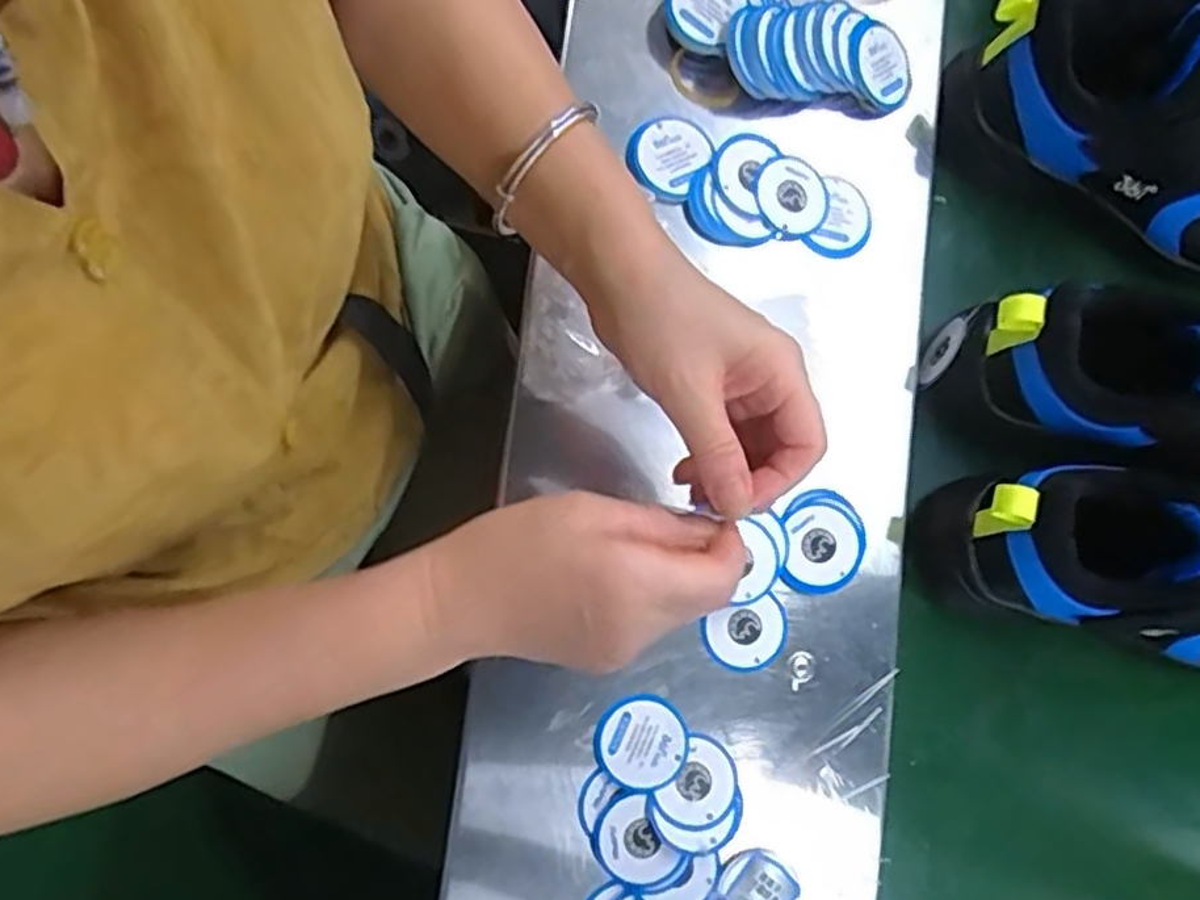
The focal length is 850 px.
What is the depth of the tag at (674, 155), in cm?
50.0
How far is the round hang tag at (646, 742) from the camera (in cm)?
46.5
